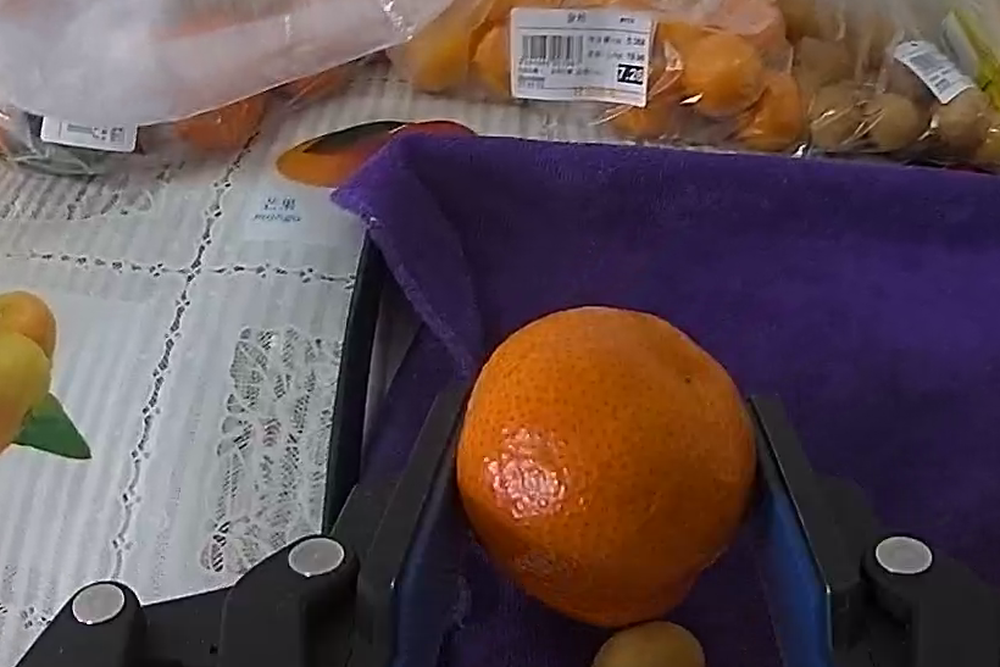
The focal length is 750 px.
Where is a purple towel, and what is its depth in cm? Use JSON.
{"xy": [968, 346], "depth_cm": 23.9}
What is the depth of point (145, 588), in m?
0.144
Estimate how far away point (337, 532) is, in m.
0.080
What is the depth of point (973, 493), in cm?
19.6
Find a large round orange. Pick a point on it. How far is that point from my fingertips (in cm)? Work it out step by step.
Where the fingertips would meet: pixel (607, 418), depth ~ 13.1 cm
Large round orange: pixel (603, 445), depth ~ 8.9 cm
Forward = object depth - fingertip depth = 8.9 - 13.1 = -4.2 cm
Right of the fingertips ~ 0.0 cm
Down from the fingertips ~ -0.8 cm
Total distance = sqrt(forward**2 + right**2 + down**2) = sqrt((-4.2)**2 + 0.0**2 + (-0.8)**2) = 4.3 cm
